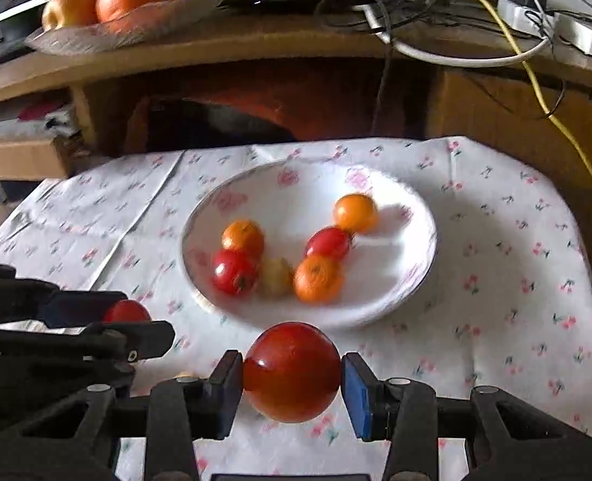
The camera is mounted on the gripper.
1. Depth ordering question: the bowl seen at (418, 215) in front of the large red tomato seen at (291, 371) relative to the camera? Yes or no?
no
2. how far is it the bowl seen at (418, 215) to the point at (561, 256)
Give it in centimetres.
13.0 centimetres
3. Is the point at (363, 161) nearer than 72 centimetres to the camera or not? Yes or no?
yes
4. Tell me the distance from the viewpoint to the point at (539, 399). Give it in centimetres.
20.5 centimetres
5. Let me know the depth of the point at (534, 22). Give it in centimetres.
30.1 centimetres
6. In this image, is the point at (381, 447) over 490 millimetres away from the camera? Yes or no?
no
